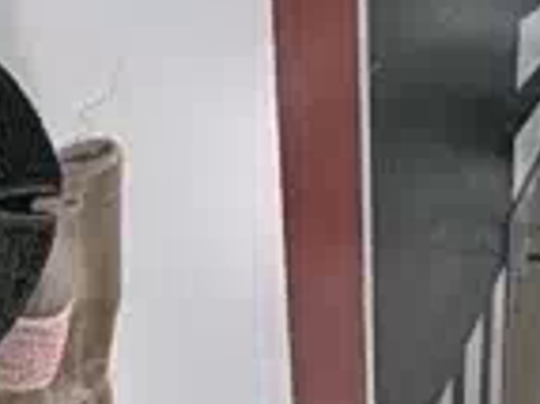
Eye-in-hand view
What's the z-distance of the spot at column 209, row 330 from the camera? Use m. 0.44
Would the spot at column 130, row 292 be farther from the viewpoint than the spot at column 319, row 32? no
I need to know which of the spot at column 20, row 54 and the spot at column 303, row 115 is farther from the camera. spot at column 303, row 115
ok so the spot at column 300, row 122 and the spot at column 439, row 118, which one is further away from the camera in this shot spot at column 439, row 118
